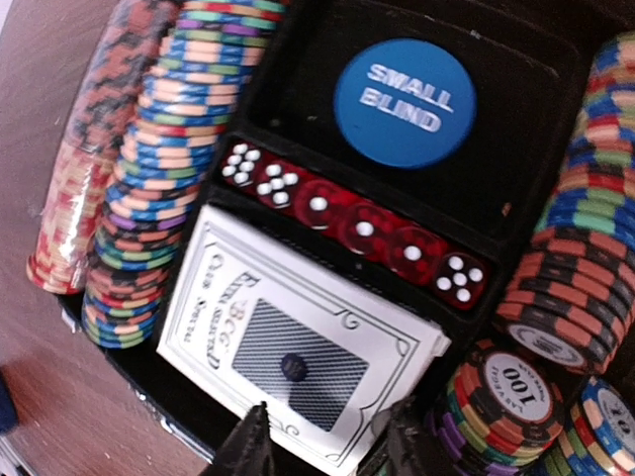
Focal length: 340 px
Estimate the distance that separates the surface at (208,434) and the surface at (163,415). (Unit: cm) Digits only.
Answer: 2.0
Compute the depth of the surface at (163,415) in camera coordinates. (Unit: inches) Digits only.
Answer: 4.4
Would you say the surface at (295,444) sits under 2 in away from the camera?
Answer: No
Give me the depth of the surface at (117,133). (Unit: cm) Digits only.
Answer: 12.1
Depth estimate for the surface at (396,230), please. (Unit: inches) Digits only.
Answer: 3.9
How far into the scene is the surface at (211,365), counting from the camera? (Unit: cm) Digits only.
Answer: 11.4
